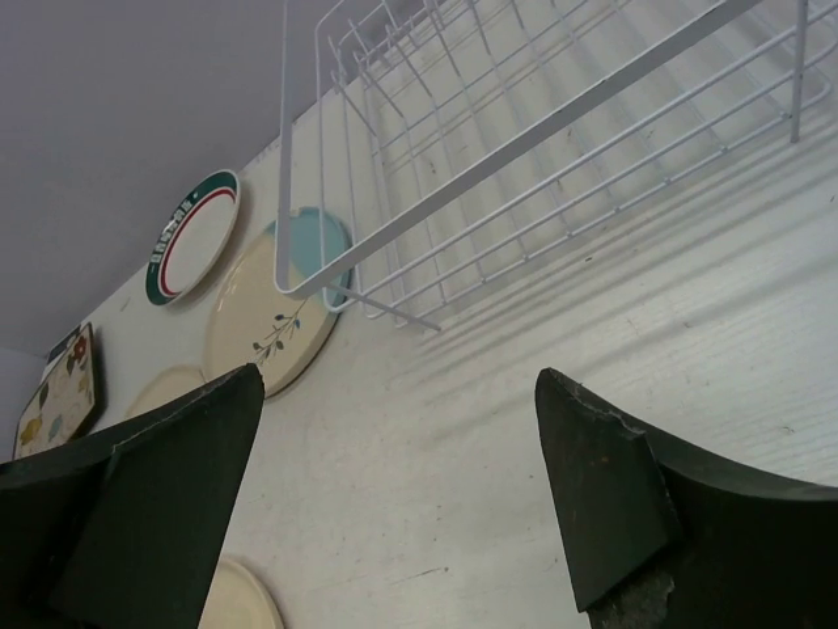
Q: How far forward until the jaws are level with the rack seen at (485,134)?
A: 30.5 cm
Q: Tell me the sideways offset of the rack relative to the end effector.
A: 5.8 cm right
